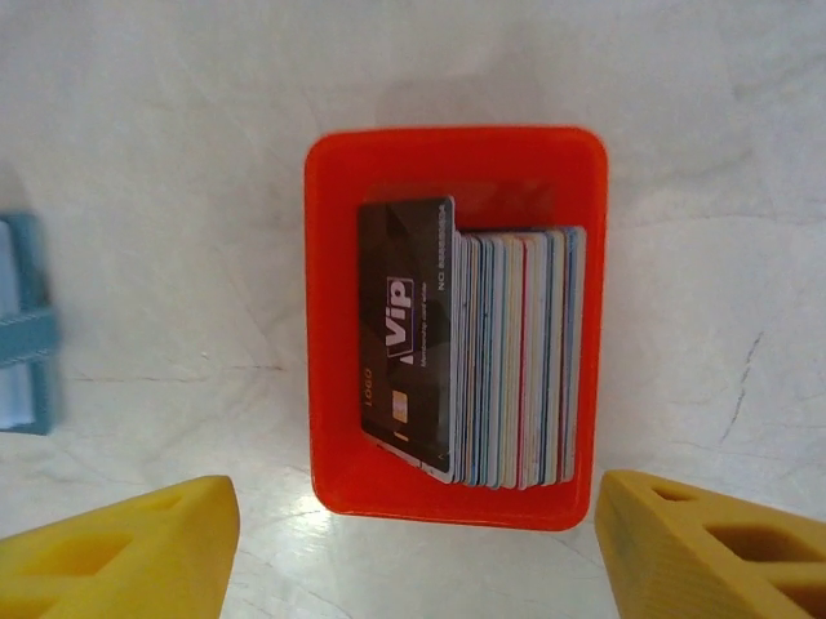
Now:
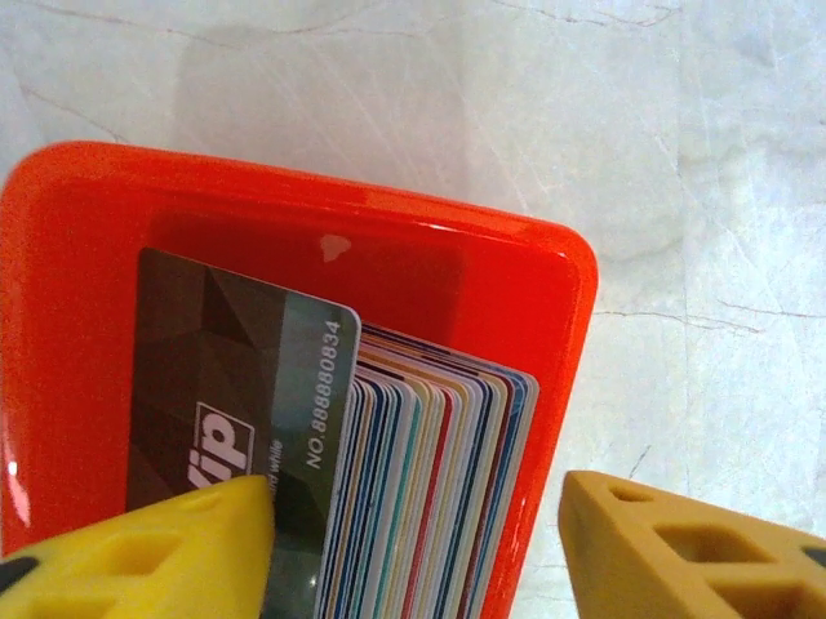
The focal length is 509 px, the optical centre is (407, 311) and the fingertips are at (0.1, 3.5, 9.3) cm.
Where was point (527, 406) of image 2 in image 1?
[579, 246]
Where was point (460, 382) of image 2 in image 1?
[533, 235]
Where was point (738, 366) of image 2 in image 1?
out of view
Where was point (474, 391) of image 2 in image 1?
[541, 238]
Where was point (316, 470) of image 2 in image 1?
[442, 291]
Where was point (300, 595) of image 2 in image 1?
[443, 372]
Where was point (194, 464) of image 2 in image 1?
[388, 316]
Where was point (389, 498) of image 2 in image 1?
[496, 308]
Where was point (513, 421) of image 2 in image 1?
[571, 255]
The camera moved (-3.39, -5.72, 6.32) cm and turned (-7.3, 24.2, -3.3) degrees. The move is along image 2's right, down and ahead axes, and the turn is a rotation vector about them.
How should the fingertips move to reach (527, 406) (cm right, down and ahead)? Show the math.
Same point in image 1: (579, 246)
Lens distortion: small
Corrected for the turn = (579, 246) rotated by (7.3, -24.2, 3.3) degrees = (364, 186)
Parallax in y = 186 - 406 = -220 px
Pixels from centre = 186 - 311 = -125 px
Depth = (focal length * move down - pixels from centre * move ahead) / parallax = (509 * (-5.72) - (-125) * 6.32) / (-220) = (-2911.48 - (-790)) / (-220) = -2121.48 / (-220) = 9.6 cm
Right of the camera = (x - centre x) * depth / focal length = (527 - 407) * 9.6 / 509 = 2.3 cm
Down from the camera = (y - centre y) * depth / focal length = (406 - 311) * 9.6 / 509 = 1.8 cm
Offset = (right, down, depth) - fingertips = (2.3, 1.8, 9.6) - (0.1, 3.5, 9.3) = (2.2, -1.7, 0.3) cm
Would the fingertips close on that exact spot? maybe
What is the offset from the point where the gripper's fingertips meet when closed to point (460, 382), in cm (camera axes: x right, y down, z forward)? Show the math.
Same point in image 1: (533, 235)
Lens distortion: small
Corrected for the turn = (533, 235) rotated by (7.3, -24.2, 3.3) degrees = (321, 169)
Parallax in y = 169 - 382 = -213 px
Pixels from centre = 169 - 311 = -142 px
Depth = (focal length * move down - pixels from centre * move ahead) / parallax = (509 * (-5.72) - (-142) * 6.32) / (-213) = (-2911.48 - (-897.44)) / (-213) = -2014.04 / (-213) = 9.5 cm
Right of the camera = (x - centre x) * depth / focal length = (460 - 407) * 9.5 / 509 = 1.0 cm
Down from the camera = (y - centre y) * depth / focal length = (382 - 311) * 9.5 / 509 = 1.3 cm
Offset = (right, down, depth) - fingertips = (1.0, 1.3, 9.5) - (0.1, 3.5, 9.3) = (0.9, -2.2, 0.2) cm
Would the fingertips close on that exact spot? no
